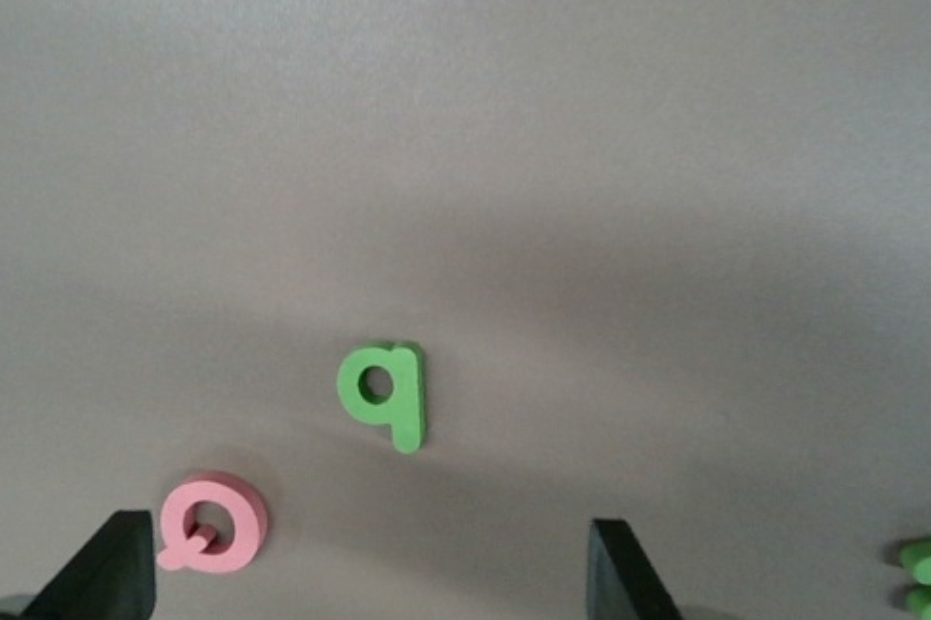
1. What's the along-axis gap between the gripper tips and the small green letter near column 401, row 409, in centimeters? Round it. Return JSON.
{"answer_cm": 6}
